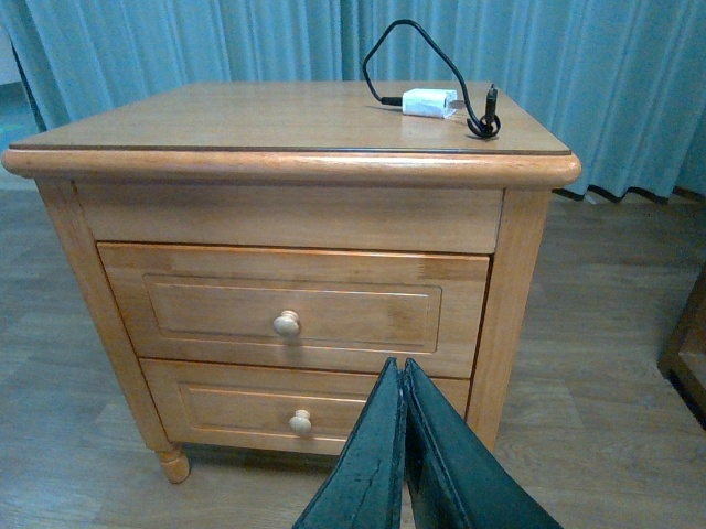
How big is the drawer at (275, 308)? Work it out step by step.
Real size ~ 36.2 cm
Edge pixels: (117, 301), (480, 317)
Apparent size = sqrt((480 - 117)**2 + (317 - 301)**2) = 363 px
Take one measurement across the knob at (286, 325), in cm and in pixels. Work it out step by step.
Real size ~ 2.6 cm
Edge pixels: (286, 310), (286, 337)
Apparent size = 337 - 310 = 27 px
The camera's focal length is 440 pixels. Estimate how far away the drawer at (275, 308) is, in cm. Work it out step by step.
Distance = focal length * real size / apparent size = 440 * 36.2 / 363 = 43.9 cm
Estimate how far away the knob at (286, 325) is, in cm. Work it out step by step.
Distance = focal length * real size / apparent size = 440 * 2.6 / 27 = 42.4 cm
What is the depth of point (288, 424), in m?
0.519
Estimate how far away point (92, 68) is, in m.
1.363
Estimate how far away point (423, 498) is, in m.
0.077
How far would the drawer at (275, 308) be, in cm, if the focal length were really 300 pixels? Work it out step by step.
Distance = focal length * real size / apparent size = 300 * 36.2 / 363 = 29.9 cm
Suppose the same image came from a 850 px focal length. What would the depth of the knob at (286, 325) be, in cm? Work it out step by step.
Distance = focal length * real size / apparent size = 850 * 2.6 / 27 = 81.9 cm
